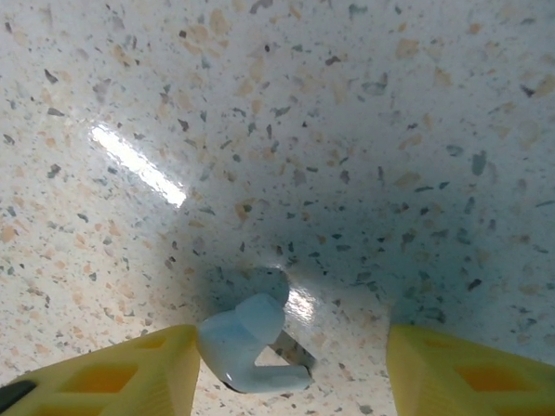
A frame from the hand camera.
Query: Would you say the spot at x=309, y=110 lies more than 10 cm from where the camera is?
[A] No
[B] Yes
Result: A
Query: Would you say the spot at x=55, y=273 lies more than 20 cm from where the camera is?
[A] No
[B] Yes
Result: A
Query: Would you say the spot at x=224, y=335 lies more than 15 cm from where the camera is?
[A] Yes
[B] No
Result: B
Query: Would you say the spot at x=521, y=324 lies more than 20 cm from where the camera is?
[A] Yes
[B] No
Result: B
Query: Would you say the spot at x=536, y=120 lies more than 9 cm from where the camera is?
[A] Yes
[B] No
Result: B
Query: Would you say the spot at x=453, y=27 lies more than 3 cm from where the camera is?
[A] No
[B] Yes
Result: B
